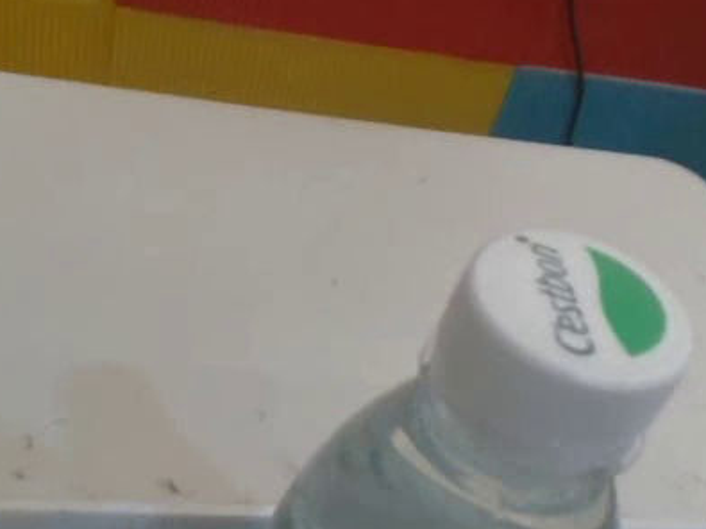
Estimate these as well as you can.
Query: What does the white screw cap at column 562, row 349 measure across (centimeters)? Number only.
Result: 3.0
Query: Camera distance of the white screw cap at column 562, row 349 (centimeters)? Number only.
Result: 13.5
